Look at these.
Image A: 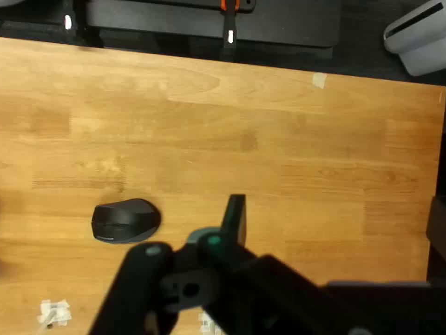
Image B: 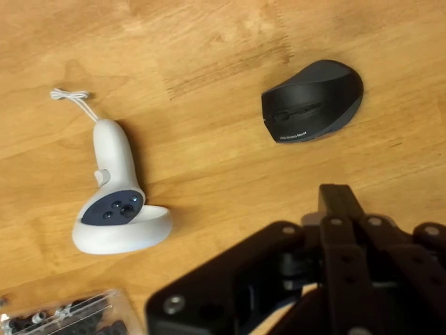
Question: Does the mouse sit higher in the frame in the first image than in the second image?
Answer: no

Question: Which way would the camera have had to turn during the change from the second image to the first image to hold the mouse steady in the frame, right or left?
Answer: left

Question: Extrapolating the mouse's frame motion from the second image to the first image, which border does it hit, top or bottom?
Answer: bottom

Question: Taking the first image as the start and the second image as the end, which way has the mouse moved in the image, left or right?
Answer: right

